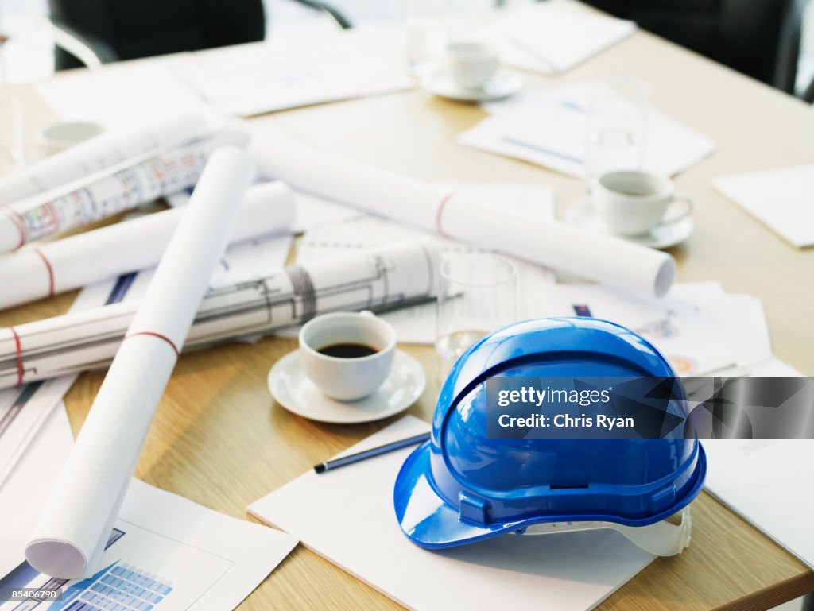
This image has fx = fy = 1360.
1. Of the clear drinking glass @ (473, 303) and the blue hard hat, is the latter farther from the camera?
no
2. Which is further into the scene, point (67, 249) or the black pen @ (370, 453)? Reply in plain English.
Measured from the camera, the farther of point (67, 249) and the black pen @ (370, 453) is point (67, 249).
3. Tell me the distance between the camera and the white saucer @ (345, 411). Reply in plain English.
The distance between the lens and the white saucer @ (345, 411) is 4.4 feet.
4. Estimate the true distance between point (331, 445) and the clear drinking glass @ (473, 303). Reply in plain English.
A straight line from point (331, 445) to the clear drinking glass @ (473, 303) would be 0.8 feet long.
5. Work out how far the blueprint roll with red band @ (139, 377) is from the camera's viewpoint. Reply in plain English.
The distance from the camera to the blueprint roll with red band @ (139, 377) comes out to 4.1 feet.
